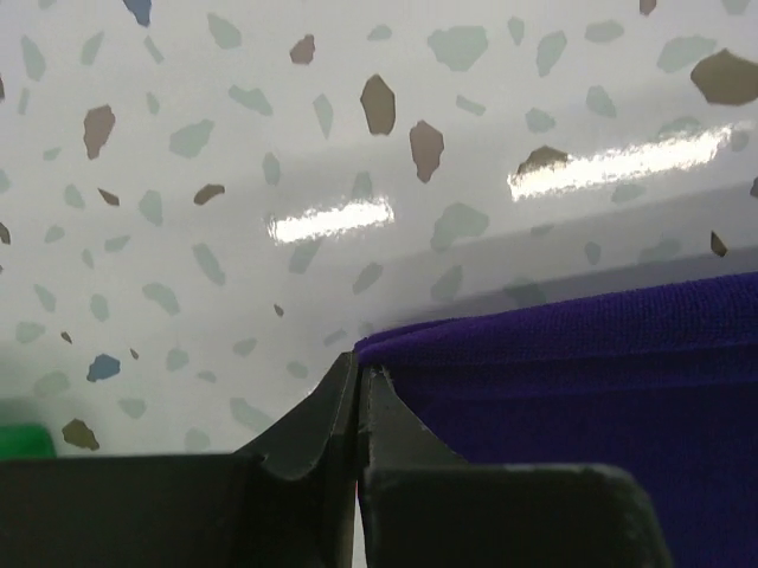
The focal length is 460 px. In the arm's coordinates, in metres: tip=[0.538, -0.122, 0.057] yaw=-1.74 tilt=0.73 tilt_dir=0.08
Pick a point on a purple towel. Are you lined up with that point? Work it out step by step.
Purple towel: at (637, 381)
Where the gripper would land if lowered vertically: (379, 342)
Offset right in the picture ≈ 0.093 m
Offset up in the picture ≈ -0.009 m
Picture right, in the arm's axes = (cos(yaw), sin(yaw)) = (cos(-1.74), sin(-1.74)) = (-0.168, -0.986)
Picture up, in the arm's axes = (-sin(yaw), cos(yaw)) = (0.986, -0.168)
Move = offset right × picture right + offset up × picture up = 0.093 × (-0.168, -0.986) + (-0.009) × (0.986, -0.168) = (-0.024, -0.090) m
Target = tip + move = (0.538, -0.122) + (-0.024, -0.090) = (0.514, -0.212) m
Length of the move = √((-0.024)² + (-0.090)²) = 0.093 m
Lined up (within 0.02 m)? 0.093 ≥ 0.02, so no
